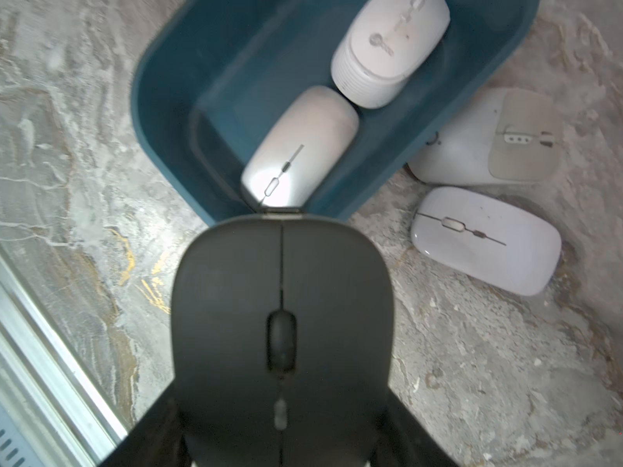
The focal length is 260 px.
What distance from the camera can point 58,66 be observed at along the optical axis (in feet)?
0.715

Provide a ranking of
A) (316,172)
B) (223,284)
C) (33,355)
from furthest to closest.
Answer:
(33,355), (316,172), (223,284)

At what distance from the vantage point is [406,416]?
0.249ft

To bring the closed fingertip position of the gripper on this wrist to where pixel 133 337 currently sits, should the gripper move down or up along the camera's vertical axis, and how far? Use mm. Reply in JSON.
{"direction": "down", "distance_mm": 42}

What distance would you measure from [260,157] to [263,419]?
170 mm

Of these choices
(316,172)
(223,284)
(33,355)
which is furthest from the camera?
(33,355)

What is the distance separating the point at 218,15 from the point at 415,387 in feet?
1.037

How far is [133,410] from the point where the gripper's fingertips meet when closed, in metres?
0.236

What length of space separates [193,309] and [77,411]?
299mm

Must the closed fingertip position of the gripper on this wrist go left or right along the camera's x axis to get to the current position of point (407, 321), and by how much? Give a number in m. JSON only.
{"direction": "right", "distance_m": 0.092}

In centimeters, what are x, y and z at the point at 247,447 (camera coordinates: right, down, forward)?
(-1.8, 5.4, 6.9)

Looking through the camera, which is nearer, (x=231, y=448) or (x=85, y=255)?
(x=231, y=448)

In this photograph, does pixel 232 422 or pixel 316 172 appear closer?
pixel 232 422

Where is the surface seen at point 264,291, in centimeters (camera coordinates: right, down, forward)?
(-1.2, 1.3, 6.2)

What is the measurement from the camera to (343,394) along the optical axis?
0.227 feet

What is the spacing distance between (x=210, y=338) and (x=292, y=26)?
0.248 m

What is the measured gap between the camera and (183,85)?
194 millimetres

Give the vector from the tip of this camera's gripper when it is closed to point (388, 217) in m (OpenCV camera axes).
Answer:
(0.075, -0.063, 0.141)

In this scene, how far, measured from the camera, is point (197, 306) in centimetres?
6.2

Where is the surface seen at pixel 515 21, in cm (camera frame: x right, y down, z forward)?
(12.0, -11.9, 17.1)

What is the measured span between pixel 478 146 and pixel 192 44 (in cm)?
21.4

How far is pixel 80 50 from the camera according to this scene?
0.218 metres

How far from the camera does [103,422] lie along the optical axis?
0.232 metres

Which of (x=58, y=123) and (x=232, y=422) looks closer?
(x=232, y=422)

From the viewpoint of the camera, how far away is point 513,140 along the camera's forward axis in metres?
0.199

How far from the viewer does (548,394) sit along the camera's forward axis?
246 millimetres

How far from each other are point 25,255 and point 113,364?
13.2 cm
